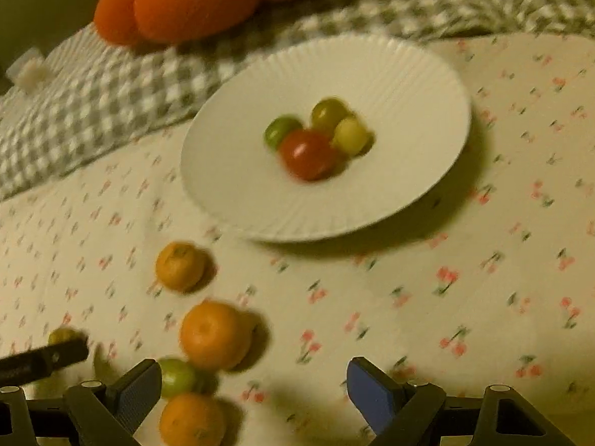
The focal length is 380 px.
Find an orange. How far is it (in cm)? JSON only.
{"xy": [216, 334], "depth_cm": 20.4}
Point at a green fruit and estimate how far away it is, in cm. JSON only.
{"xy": [281, 126], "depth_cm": 26.3}
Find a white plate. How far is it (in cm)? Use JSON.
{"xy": [405, 92], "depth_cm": 24.0}
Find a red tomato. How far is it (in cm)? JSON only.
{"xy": [309, 156], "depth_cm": 23.9}
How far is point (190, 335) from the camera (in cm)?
21.1
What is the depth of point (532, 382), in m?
0.146
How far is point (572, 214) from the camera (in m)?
0.170
